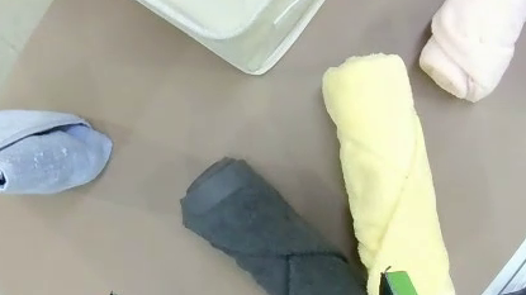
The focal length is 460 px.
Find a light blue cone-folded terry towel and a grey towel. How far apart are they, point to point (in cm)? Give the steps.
Light blue cone-folded terry towel: at (29, 152), depth ≈ 37.6 cm
Grey towel: at (235, 209), depth ≈ 39.5 cm
Offset across the image ≈ 18.3 cm
Depth offset = 39.5 − 37.6 = 1.9 cm
Total distance = √(offset across the image² + depth offset²) = √(18.3² + 1.9²) = 18.4 cm
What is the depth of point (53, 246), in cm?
54.1
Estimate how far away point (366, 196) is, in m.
0.377
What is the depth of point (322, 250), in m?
0.395
